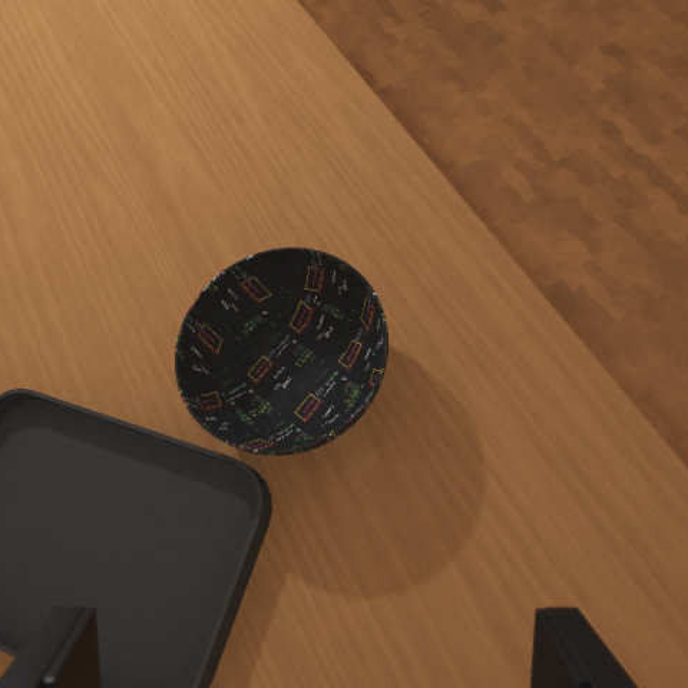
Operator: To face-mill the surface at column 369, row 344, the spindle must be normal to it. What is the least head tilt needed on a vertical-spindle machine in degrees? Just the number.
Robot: 52
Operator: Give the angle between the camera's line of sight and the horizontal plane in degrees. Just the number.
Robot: 66
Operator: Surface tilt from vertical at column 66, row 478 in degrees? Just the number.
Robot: 90
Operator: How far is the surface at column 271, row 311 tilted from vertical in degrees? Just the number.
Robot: 44
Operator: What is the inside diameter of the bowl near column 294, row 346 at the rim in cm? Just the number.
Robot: 16.1
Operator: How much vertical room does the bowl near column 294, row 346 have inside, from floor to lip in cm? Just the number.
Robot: 6.4
